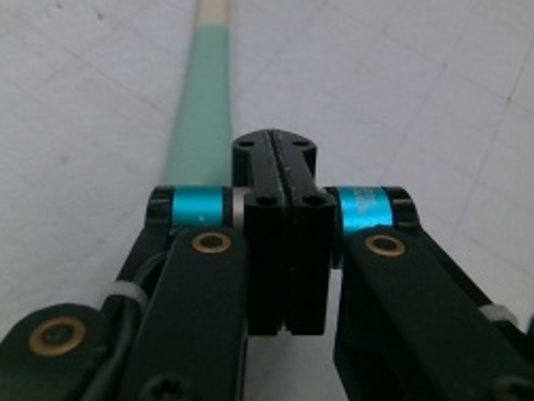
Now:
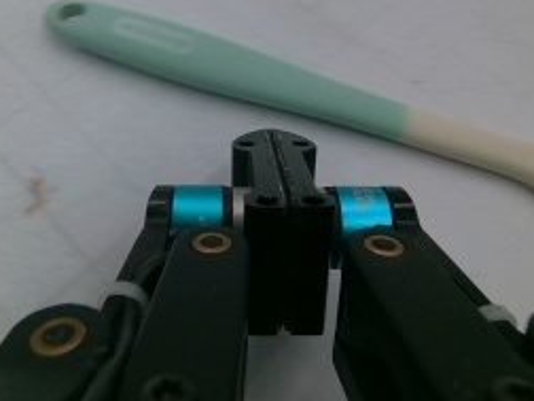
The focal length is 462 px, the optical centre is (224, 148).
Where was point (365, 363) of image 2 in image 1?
on the gripper
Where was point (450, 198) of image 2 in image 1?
hidden
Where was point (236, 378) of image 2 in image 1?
on the gripper
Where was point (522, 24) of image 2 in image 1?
[373, 101]
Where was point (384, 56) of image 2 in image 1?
hidden
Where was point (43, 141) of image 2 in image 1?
out of view
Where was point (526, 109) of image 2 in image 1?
hidden
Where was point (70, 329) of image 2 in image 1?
on the gripper
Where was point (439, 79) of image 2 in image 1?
hidden
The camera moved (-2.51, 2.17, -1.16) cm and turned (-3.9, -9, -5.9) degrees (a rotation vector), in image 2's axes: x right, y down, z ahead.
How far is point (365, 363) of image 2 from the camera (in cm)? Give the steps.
Same point in image 1: it moves with the camera, so can't triangulate
Estimated depth ≈ 6.5 cm
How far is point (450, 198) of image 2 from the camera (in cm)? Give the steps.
Same point in image 1: hidden, so can't triangulate
Estimated depth ≈ 11.8 cm
